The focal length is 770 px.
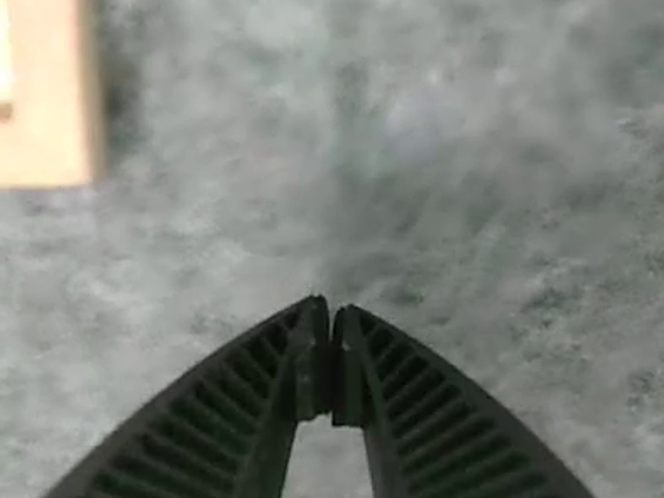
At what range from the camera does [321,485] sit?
142 mm

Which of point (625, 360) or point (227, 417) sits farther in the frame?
point (625, 360)

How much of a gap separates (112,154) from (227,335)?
0.036 metres

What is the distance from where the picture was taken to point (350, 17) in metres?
0.123

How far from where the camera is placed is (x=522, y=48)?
0.409 ft

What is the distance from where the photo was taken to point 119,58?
0.124 m

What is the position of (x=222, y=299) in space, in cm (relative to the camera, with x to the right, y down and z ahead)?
(-1.9, 0.9, 13.4)

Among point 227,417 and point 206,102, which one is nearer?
point 227,417

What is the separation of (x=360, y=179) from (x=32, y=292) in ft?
0.192

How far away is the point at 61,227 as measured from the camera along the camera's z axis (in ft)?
0.427

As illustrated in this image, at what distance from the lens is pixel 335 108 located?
12.6 cm

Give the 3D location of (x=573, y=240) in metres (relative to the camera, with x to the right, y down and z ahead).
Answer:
(0.042, -0.001, 0.133)

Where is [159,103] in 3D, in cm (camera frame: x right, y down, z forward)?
(-2.8, -2.4, 12.6)

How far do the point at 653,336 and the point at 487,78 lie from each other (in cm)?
5.6

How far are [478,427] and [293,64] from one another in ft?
0.210

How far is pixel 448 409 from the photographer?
3.99 inches

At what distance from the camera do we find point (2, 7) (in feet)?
0.391

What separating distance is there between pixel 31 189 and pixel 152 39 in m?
0.032

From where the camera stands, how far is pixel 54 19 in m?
0.116

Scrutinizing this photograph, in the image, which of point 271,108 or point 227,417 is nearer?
point 227,417

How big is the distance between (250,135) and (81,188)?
29 millimetres
